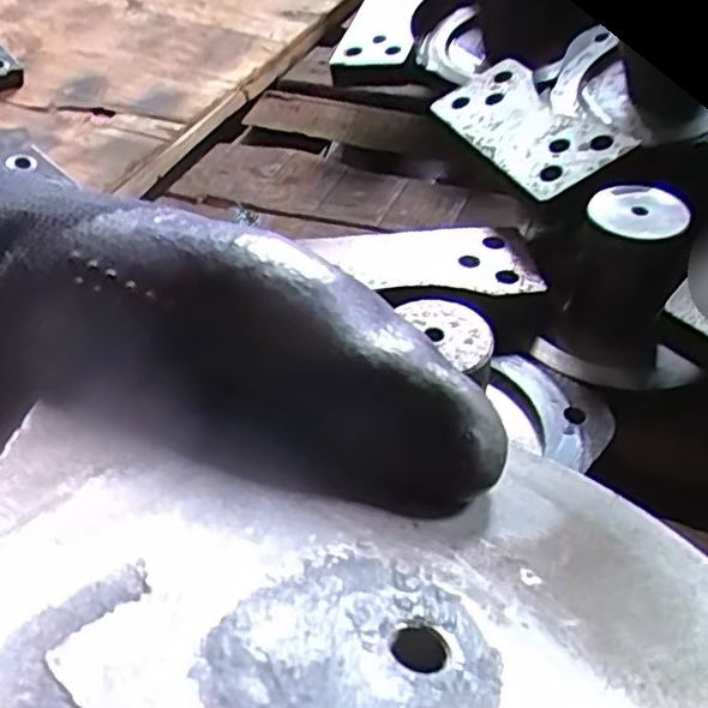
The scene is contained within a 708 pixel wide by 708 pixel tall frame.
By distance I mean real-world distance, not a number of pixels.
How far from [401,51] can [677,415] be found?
333 millimetres

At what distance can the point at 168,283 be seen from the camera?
0.459 feet

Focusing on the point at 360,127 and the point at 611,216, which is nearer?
the point at 611,216

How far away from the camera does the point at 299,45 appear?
749 mm

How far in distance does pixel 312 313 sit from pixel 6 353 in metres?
0.06

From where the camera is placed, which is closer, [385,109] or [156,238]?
[156,238]

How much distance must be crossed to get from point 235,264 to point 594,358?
0.910 ft

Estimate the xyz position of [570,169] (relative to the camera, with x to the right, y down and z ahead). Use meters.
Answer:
(0.113, -0.096, 0.390)

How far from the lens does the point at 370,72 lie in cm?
53.4

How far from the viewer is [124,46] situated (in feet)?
2.56

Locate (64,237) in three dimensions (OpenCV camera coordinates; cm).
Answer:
(-5.8, -2.3, 14.9)

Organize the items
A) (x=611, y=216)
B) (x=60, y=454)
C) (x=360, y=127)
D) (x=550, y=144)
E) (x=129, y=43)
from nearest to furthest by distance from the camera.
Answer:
(x=60, y=454)
(x=611, y=216)
(x=550, y=144)
(x=360, y=127)
(x=129, y=43)

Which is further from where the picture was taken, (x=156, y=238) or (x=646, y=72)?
(x=646, y=72)

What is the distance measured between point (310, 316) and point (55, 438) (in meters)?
0.05

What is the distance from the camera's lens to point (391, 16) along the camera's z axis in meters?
0.55

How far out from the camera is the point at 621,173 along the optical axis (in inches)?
15.17

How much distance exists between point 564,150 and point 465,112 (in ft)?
0.27

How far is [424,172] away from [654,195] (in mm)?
189

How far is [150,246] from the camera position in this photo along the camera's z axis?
0.14 metres

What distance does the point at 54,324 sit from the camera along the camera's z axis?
0.476 feet

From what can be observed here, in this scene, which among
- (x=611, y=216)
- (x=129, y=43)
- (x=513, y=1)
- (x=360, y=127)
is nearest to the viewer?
(x=611, y=216)

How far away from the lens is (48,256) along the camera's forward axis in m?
0.15

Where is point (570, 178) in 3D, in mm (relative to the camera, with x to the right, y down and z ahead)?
(112, -91, 388)
